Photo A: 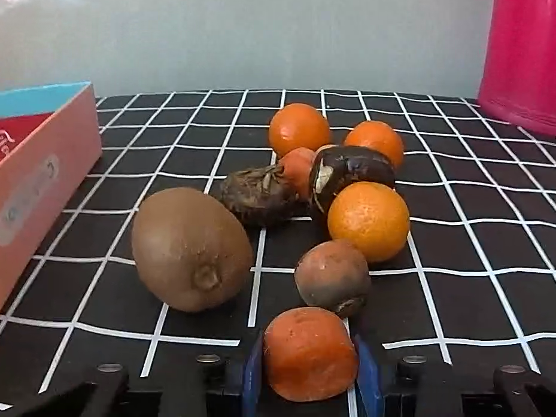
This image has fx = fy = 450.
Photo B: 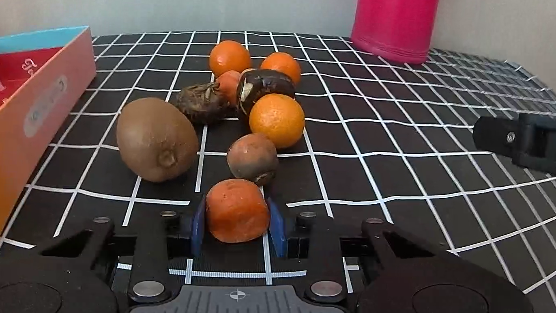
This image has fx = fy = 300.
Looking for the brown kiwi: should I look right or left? left
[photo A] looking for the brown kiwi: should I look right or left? left
